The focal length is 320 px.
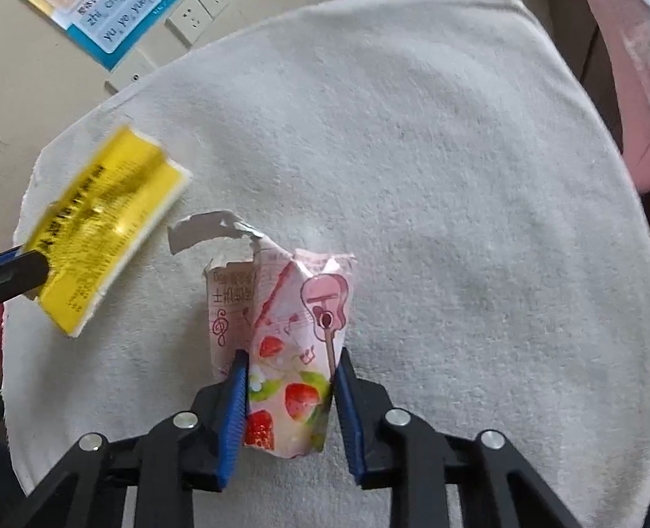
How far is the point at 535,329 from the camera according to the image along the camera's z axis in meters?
0.12

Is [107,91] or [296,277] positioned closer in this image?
[296,277]

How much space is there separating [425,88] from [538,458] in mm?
196

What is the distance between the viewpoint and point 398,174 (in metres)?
0.15

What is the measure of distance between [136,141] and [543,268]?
0.21 metres

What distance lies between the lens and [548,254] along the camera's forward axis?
12.1 cm

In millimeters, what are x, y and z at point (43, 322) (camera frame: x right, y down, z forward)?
(-233, 47, 188)

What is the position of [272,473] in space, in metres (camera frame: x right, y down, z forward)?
(-0.022, 0.097, 0.124)

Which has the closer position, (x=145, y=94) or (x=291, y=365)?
(x=291, y=365)

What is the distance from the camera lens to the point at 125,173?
0.14m

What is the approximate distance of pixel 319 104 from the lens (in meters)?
0.17

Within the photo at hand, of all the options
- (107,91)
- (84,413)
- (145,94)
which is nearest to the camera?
(84,413)

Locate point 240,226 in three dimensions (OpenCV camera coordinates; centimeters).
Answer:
(-3.0, -1.4, 11.2)

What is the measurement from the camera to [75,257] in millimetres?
122

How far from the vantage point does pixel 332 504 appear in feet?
0.38

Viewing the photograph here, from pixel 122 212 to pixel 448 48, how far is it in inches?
8.52

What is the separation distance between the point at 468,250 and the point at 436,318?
3.3cm

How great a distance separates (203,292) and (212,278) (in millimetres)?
34

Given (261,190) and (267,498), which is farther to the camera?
(261,190)

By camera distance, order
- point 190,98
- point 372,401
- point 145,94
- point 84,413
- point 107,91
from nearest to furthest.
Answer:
point 372,401, point 84,413, point 190,98, point 145,94, point 107,91

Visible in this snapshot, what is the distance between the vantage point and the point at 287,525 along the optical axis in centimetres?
11.5

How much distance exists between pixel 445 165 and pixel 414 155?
16 millimetres

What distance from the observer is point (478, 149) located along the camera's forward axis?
0.14 metres
